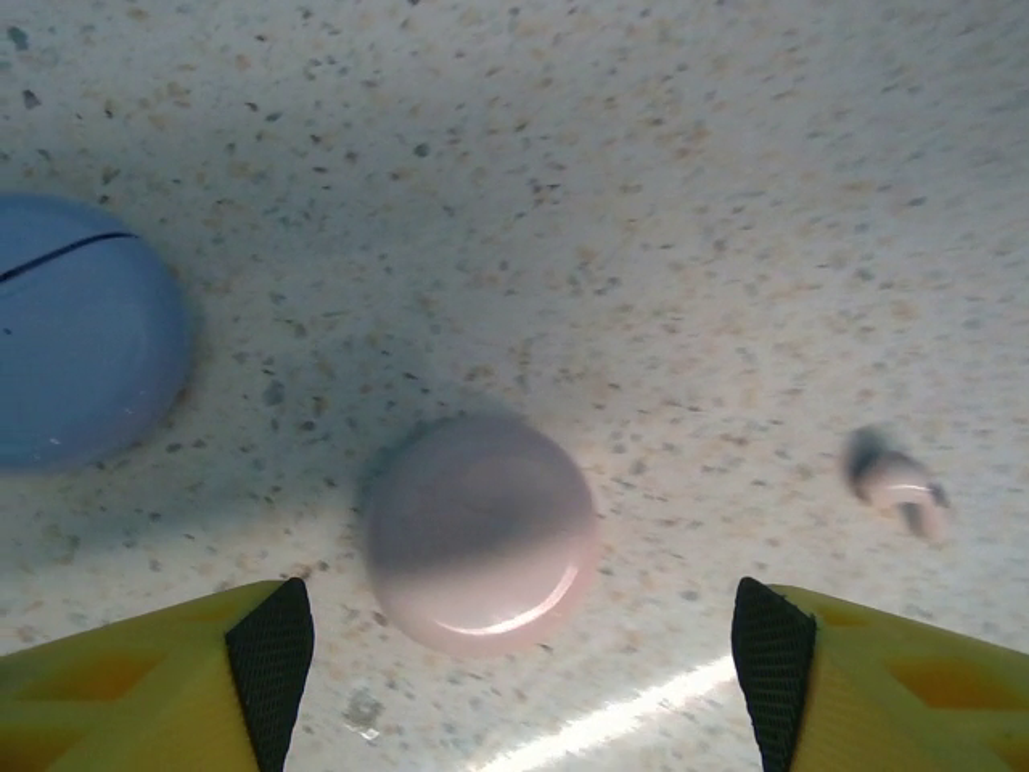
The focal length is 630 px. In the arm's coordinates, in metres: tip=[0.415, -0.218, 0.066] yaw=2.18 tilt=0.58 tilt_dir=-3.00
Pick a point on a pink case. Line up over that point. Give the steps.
Pink case: pixel (479, 533)
Going straight down, the gripper lands at: (478, 564)
Gap right in the image ~ 0.000 m
Gap up in the image ~ 0.006 m
Image right, in the arm's axes = (cos(yaw), sin(yaw)) = (cos(2.18), sin(2.18)) = (-0.572, 0.820)
Image up, in the arm's axes = (-sin(yaw), cos(yaw)) = (-0.820, -0.572)
Move = gap right * image right + gap up * image up = 0.000 * (-0.572, 0.820) + 0.006 * (-0.820, -0.572) = (-0.005, -0.003) m
Target = tip + move = (0.415, -0.218) + (-0.005, -0.003) = (0.410, -0.221) m
Length of the move = sqrt((-0.005)**2 + (-0.003)**2) = 0.006 m
Lined up before the move (within 0.02 m)? 0.006 < 0.02, so yes
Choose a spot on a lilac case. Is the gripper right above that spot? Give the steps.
Lilac case: pixel (73, 330)
Going straight down, the gripper lands at: (478, 564)
Gap right in the image ~ -0.072 m
Gap up in the image ~ 0.044 m
Image right, in the arm's axes = (cos(yaw), sin(yaw)) = (cos(2.18), sin(2.18)) = (-0.572, 0.820)
Image up, in the arm's axes = (-sin(yaw), cos(yaw)) = (-0.820, -0.572)
Move = gap right * image right + gap up * image up = -0.072 * (-0.572, 0.820) + 0.044 * (-0.820, -0.572) = (0.005, -0.084) m
Target = tip + move = (0.415, -0.218) + (0.005, -0.084) = (0.420, -0.302) m
Length of the move = sqrt(0.005**2 + (-0.084)**2) = 0.084 m
Lined up (within 0.02 m)? 0.084 >= 0.02, so no
